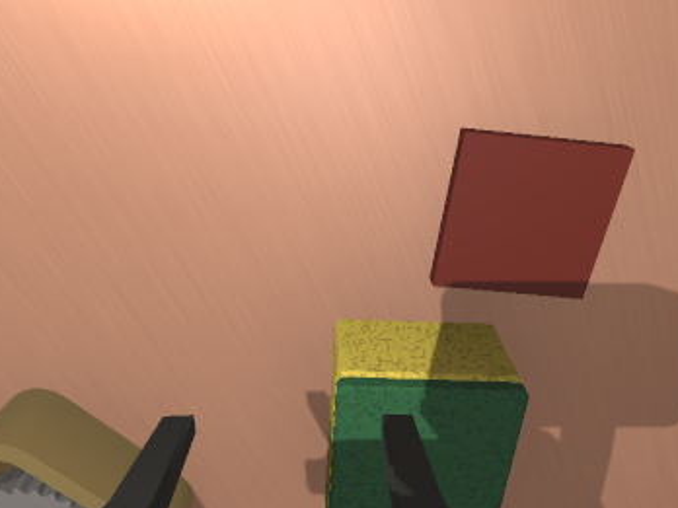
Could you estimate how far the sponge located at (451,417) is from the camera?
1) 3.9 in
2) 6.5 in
2) 6.5 in

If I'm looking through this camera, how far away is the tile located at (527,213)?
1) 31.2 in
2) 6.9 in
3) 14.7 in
2) 6.9 in

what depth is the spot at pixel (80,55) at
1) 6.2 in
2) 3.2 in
1) 6.2 in

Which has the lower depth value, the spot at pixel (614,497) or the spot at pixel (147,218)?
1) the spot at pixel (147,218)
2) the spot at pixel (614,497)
1) the spot at pixel (147,218)

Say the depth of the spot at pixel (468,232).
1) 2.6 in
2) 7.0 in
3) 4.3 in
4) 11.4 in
2) 7.0 in

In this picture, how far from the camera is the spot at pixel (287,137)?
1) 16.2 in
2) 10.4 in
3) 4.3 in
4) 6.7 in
4) 6.7 in

